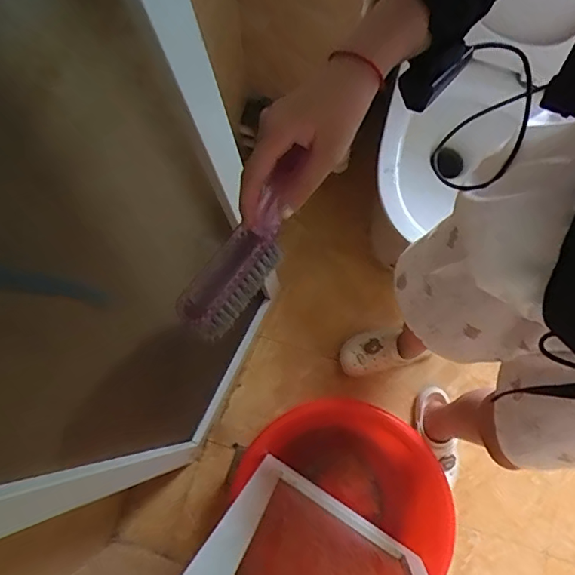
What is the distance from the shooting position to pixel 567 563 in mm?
1149

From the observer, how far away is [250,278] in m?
0.38

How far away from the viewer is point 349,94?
0.35 m

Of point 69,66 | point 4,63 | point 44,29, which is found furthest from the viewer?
point 69,66

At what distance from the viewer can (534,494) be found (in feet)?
3.85

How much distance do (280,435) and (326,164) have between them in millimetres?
862

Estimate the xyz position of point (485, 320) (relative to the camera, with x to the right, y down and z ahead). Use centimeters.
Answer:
(24.8, 4.1, 60.0)

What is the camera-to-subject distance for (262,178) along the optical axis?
363 mm

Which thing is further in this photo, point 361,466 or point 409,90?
point 361,466

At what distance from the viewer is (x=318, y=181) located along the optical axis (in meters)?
0.37

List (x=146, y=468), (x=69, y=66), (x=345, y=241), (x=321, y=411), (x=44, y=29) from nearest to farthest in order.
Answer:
(x=44, y=29), (x=69, y=66), (x=146, y=468), (x=321, y=411), (x=345, y=241)

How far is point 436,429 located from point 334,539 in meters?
0.34

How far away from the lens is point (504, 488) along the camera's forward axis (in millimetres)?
1182

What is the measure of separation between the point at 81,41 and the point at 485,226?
387 millimetres

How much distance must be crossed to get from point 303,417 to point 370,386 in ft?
0.72

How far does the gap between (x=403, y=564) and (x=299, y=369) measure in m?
0.51

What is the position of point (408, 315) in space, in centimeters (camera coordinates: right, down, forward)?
(19.6, 4.6, 77.2)

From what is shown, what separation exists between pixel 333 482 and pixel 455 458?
0.974 feet

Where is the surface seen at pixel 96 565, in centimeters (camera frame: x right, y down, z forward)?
(-40.2, 58.5, 100.6)

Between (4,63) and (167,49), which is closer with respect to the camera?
(4,63)

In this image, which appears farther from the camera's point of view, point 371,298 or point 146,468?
point 371,298

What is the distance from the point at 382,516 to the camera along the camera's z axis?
113.9cm

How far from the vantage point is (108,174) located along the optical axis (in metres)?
0.68
